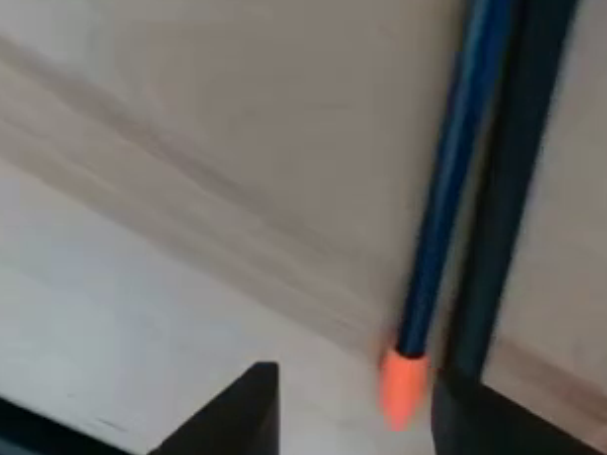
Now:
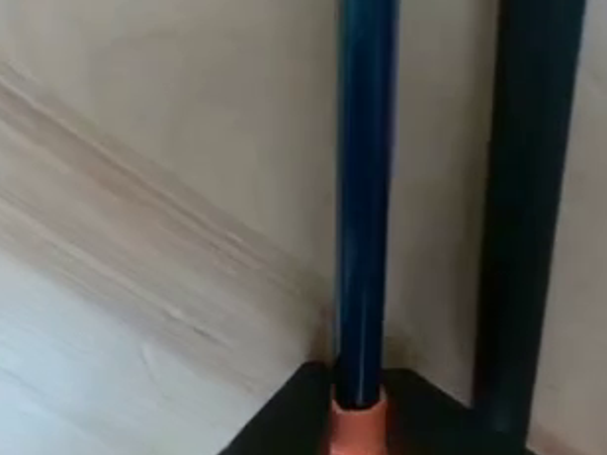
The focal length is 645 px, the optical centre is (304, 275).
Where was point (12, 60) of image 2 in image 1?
[225, 159]
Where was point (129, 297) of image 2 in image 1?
[289, 299]
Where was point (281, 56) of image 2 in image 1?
[396, 148]
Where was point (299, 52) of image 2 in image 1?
[408, 146]
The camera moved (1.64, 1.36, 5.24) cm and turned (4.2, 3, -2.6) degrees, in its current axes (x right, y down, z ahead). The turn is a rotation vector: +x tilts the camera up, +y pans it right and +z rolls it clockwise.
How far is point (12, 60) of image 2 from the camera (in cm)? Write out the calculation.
Same point in image 1: (225, 159)
Lens distortion: small
Without the rotation = (225, 159) rotated by (-4.2, -3, 2.6) degrees = (196, 202)
Disparity in x = 196 − 12 = 184 px
Pixels from centre = 196 − 304 = -108 px
Depth = (focal length × move right − pixels from centre × move ahead) ÷ disparity = (645 × 1.64 − (-108) × 5.24) ÷ 184 = (1057.8 − (-565.92)) ÷ 184 = 1623.72 ÷ 184 = 8.8 cm
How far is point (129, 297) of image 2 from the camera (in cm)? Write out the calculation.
Same point in image 1: (289, 299)
Lens distortion: small
Without the rotation = (289, 299) rotated by (-4.2, -3, 2.6) degrees = (253, 345)
Disparity in x = 253 − 129 = 124 px
Pixels from centre = 253 − 304 = -51 px
Depth = (focal length × move right − pixels from centre × move ahead) ÷ disparity = (645 × 1.64 − (-51) × 5.24) ÷ 124 = (1057.8 − (-267.24)) ÷ 124 = 1325.04 ÷ 124 = 10.7 cm
